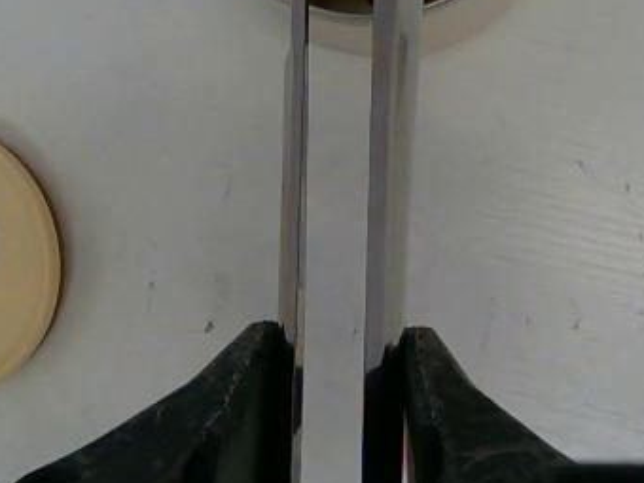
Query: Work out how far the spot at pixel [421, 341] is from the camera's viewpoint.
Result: 13.0 centimeters
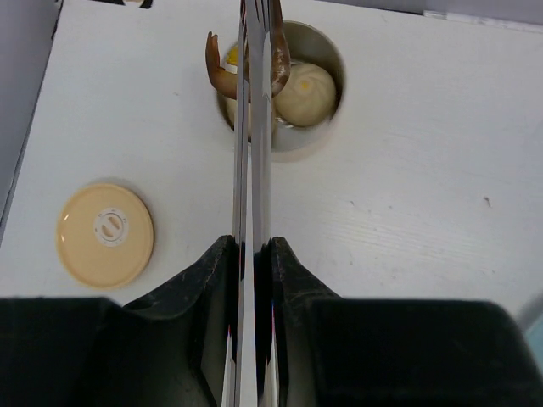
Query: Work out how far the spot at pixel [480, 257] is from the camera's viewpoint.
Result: 31.4 centimeters
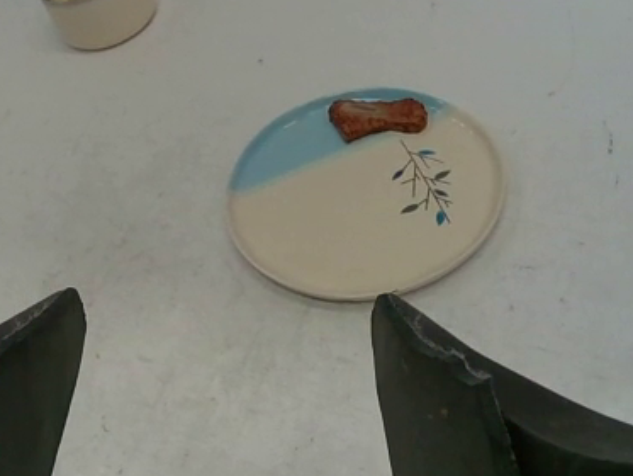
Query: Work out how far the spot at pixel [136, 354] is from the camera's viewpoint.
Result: 45.7 centimeters
